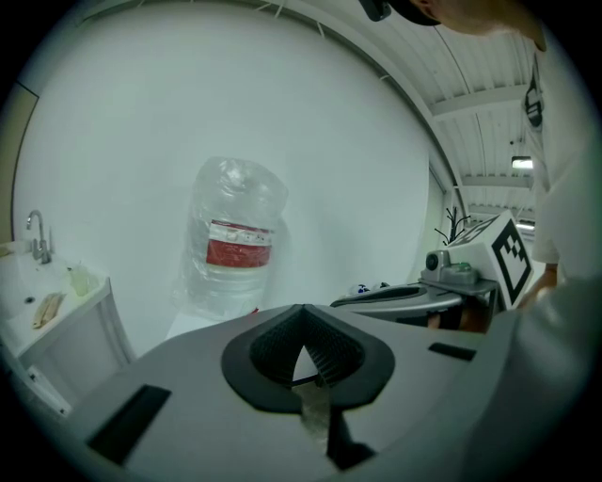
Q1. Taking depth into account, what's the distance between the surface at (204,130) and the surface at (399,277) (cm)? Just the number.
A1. 160.6

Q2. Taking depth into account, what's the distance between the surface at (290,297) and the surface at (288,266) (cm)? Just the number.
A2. 16.0

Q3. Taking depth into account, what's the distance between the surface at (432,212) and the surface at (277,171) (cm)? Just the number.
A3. 176.3

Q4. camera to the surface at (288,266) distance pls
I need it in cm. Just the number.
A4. 62.7

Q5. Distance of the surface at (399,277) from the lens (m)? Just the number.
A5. 1.090

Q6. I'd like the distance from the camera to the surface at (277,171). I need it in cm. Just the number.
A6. 55.5

